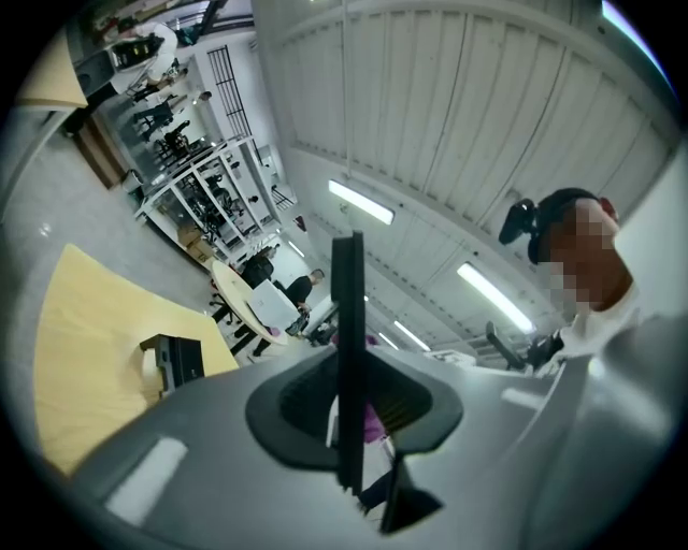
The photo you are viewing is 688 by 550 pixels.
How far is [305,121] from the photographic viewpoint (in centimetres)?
212.0

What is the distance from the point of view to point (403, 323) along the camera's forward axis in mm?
4571

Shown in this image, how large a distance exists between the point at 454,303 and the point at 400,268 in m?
1.178

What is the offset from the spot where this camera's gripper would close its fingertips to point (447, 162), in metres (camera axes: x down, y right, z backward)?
(-1.092, 1.001, -1.162)

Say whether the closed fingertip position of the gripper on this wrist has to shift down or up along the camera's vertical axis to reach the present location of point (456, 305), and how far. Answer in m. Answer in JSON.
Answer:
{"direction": "down", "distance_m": 0.606}

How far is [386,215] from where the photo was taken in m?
1.914

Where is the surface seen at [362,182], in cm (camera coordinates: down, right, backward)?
(-130.5, 26.9, -227.9)

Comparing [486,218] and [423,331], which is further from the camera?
[423,331]

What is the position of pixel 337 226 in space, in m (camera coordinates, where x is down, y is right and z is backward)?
(-1.000, -0.189, -3.771)

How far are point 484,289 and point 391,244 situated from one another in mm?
1652

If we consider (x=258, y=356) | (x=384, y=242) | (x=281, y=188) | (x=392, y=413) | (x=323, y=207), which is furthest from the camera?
(x=281, y=188)

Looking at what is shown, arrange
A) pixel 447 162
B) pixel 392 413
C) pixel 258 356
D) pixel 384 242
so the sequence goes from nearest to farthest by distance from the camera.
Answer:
pixel 392 413 → pixel 447 162 → pixel 258 356 → pixel 384 242

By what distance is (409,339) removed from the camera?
184.67 inches

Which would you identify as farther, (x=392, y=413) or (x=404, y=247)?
(x=404, y=247)

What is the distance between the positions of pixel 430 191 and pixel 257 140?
8.344 m

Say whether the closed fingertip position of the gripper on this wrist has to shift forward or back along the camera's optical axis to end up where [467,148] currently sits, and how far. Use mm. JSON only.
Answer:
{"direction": "forward", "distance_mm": 935}

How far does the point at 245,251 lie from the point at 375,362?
3942 millimetres

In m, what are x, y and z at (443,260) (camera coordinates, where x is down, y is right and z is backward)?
(-0.110, 1.421, -2.134)

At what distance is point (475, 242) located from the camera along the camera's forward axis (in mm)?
1414

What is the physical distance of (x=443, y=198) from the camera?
1564 mm

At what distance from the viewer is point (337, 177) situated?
2.615 m

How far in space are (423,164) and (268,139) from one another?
834.8cm

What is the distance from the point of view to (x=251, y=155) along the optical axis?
1922 mm

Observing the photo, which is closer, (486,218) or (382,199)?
(486,218)

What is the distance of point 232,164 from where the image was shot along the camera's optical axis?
6.336 feet

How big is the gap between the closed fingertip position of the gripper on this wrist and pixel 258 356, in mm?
2713

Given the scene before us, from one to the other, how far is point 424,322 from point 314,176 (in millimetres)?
4178
